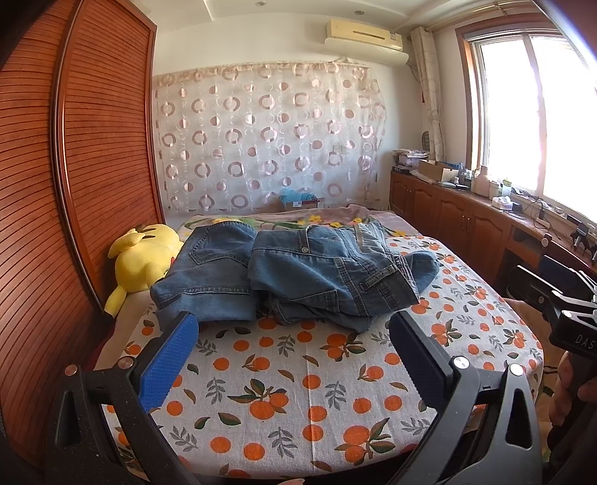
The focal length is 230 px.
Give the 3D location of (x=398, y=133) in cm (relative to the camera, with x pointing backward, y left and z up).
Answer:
(-196.2, -107.8, 119.4)

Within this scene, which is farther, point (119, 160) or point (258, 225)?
point (258, 225)

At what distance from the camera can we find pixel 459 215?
1.29 metres

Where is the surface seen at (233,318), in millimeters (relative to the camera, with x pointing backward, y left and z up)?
(-279, 75, -86)

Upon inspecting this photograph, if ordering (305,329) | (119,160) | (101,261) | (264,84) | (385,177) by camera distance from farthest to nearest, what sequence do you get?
(385,177) > (264,84) > (119,160) > (101,261) > (305,329)

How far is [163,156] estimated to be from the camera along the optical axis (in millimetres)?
1817

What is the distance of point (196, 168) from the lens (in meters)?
1.93

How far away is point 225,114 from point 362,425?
2204 millimetres

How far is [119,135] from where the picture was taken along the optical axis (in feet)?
2.34

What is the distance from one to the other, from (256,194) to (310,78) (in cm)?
123.5

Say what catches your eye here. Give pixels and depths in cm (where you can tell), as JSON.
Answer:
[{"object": "wooden wardrobe", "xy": [93, 149]}, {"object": "yellow plush toy", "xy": [142, 261], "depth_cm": 64.1}, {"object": "orange-print sheet", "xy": [299, 392], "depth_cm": 21.9}]

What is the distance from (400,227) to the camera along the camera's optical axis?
1329 millimetres

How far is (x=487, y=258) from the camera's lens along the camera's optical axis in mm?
1067

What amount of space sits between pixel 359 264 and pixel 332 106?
203.1 centimetres

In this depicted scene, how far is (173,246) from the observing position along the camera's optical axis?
86.4 cm

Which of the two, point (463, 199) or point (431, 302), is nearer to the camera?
point (431, 302)

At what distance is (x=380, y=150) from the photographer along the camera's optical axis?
202.5 centimetres

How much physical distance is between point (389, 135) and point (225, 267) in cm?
227.0
